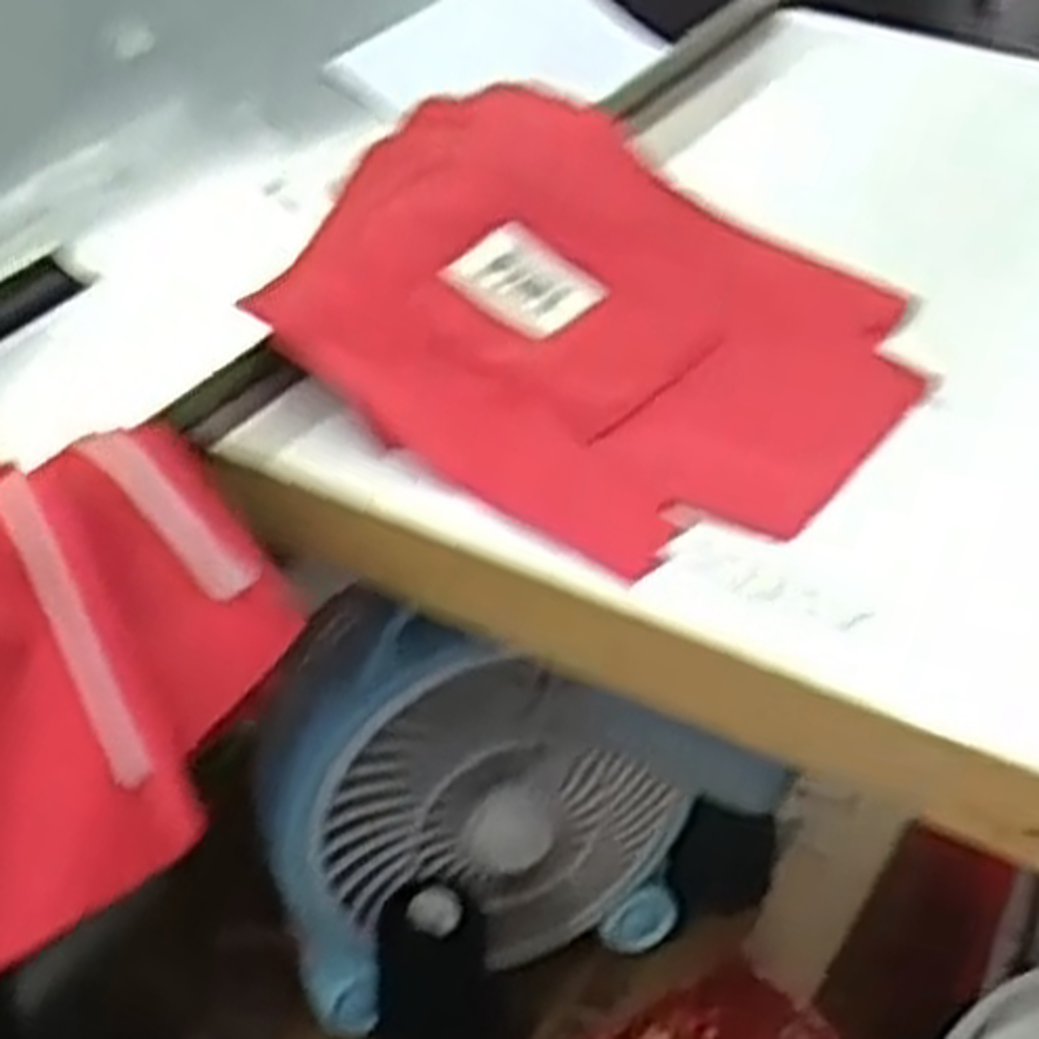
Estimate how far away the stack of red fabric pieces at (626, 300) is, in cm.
62.6
